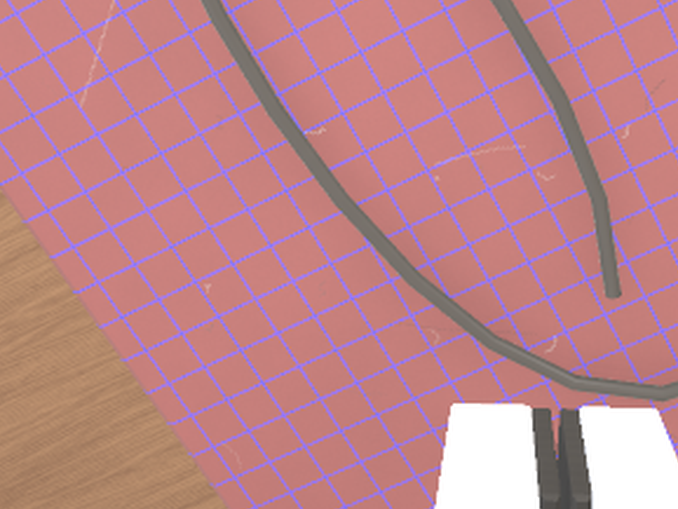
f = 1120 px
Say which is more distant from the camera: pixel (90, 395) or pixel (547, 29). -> Pixel (90, 395), by depth.
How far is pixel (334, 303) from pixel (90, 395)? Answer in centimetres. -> Estimated: 119.1 cm.
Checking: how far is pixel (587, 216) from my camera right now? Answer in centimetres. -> About 22.8 cm.
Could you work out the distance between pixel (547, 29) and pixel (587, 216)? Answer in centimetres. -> 4.1 cm
